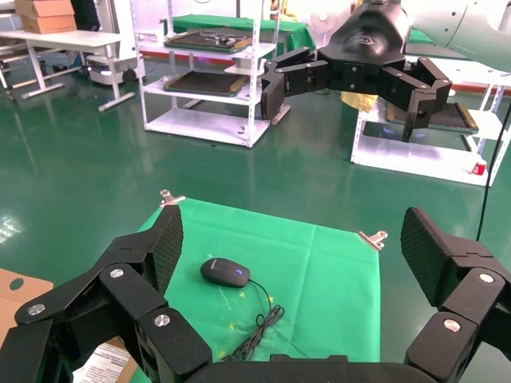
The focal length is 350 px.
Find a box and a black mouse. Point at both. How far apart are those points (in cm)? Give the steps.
Box: pixel (42, 16), depth ≈ 286.4 cm
Black mouse: pixel (223, 273), depth ≈ 72.2 cm
Offset across the image ≈ 246.0 cm
Depth offset = 286.4 − 72.2 = 214.2 cm
Total distance = √(offset across the image² + depth offset²) = √(246.0² + 214.2²) = 326.2 cm
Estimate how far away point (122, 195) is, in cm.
196.2
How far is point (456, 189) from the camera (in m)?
2.157
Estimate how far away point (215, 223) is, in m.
0.908
